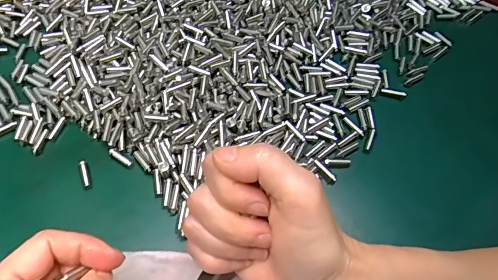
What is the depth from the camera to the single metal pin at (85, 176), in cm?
29.4
